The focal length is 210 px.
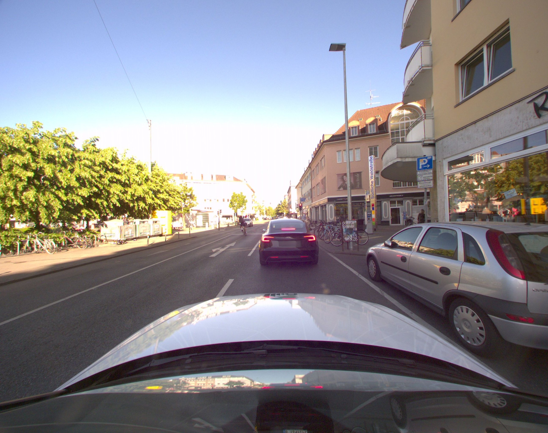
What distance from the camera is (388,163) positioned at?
9439mm

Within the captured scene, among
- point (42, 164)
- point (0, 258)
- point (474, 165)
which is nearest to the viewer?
point (474, 165)

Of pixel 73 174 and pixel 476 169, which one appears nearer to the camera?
pixel 476 169

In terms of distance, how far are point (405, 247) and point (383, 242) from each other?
2.01 ft

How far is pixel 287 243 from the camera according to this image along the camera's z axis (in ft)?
19.0

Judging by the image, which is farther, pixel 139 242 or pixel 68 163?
pixel 139 242

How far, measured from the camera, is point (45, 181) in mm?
10950

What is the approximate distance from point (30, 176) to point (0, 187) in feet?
3.39

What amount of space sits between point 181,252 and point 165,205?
1344 centimetres

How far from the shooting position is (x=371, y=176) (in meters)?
17.0

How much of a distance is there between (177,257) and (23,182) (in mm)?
9131

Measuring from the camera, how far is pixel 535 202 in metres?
5.42

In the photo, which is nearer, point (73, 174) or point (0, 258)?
point (0, 258)

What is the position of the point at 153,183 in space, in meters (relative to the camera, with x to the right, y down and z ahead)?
(-11.35, -2.89, 18.70)

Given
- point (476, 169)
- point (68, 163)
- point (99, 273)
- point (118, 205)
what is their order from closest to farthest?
point (99, 273) → point (476, 169) → point (68, 163) → point (118, 205)

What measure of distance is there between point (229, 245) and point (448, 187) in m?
10.2

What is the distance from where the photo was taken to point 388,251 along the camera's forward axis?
401 cm

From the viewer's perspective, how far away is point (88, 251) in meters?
11.1

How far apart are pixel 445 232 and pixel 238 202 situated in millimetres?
42614

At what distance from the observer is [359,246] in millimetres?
9483

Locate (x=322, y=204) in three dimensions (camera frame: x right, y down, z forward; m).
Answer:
(6.72, -1.54, 30.88)

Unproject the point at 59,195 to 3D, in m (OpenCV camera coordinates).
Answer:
(-12.17, -1.07, 11.44)

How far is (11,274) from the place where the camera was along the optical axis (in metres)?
6.42
